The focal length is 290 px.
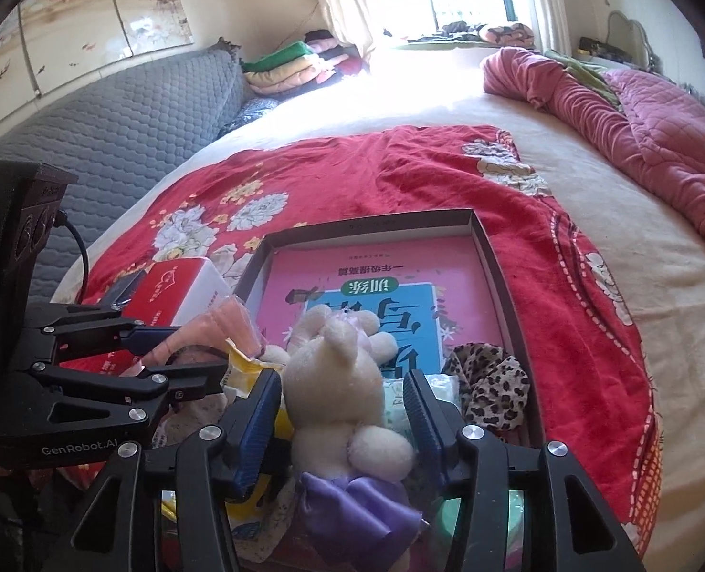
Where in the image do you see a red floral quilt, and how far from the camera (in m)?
[398,173], 0.397 m

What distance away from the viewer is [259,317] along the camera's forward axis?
10.51 inches

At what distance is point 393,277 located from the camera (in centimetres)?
26.5

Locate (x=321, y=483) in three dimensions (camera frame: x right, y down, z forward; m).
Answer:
(-0.009, 0.060, 0.075)

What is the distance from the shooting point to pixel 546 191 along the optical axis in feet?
1.037

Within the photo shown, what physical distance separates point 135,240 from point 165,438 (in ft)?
1.937

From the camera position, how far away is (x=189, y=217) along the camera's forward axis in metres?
0.534

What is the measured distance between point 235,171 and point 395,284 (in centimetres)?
53.2

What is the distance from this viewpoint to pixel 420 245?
285mm

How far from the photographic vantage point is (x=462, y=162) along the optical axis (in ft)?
1.296

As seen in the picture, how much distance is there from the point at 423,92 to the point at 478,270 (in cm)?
98.0

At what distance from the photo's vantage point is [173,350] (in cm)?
13.8

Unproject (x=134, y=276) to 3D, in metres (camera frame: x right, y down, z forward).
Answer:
(-0.267, -0.015, 0.291)

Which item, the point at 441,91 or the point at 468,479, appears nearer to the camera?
the point at 468,479

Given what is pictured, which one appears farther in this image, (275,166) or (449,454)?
(275,166)

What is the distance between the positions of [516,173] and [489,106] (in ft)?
1.608

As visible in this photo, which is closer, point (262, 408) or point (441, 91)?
point (262, 408)

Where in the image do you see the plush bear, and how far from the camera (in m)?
(346, 393), 0.099 m

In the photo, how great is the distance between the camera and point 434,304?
23.3cm
